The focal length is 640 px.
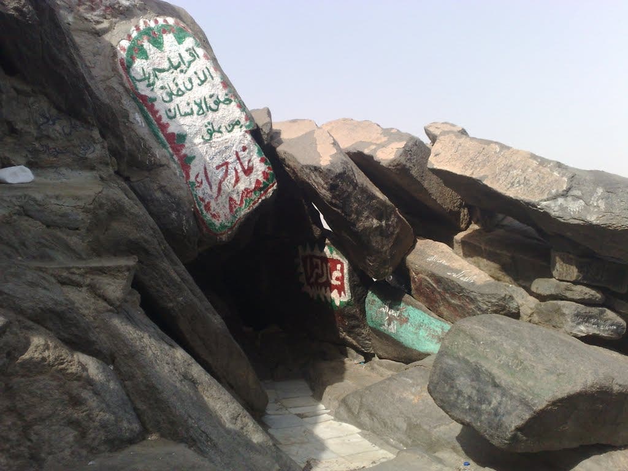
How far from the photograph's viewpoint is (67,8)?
14.7ft

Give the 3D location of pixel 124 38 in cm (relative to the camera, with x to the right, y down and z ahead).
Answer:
(-134, -139, 452)

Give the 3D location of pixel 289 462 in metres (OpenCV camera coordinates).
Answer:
(-0.12, 1.14, 3.21)

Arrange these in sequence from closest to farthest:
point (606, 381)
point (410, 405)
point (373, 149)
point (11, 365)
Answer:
point (11, 365), point (606, 381), point (410, 405), point (373, 149)

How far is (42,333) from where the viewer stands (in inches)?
91.1

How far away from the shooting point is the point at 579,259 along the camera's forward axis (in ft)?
13.6

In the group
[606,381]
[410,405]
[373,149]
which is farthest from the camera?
[373,149]

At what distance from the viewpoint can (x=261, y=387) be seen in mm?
4387

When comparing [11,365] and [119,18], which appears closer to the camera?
[11,365]

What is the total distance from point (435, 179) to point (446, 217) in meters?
0.35

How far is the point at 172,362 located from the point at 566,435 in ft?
6.90

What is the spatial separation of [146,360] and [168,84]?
2520 millimetres

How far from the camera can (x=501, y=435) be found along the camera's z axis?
3342 mm

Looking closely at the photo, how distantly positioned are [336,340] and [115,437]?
3.58m

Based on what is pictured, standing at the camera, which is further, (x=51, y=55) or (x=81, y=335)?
(x=51, y=55)

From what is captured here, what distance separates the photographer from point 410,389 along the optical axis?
4504 mm

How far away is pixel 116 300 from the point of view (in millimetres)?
2781

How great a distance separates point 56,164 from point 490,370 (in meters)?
2.62

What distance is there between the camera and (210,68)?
15.9ft

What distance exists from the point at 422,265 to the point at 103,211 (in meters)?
2.74

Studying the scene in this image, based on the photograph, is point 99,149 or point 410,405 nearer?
point 99,149

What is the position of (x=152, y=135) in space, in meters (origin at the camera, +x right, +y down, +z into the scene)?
(-1.11, -0.69, 4.39)

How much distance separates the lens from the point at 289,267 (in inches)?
241
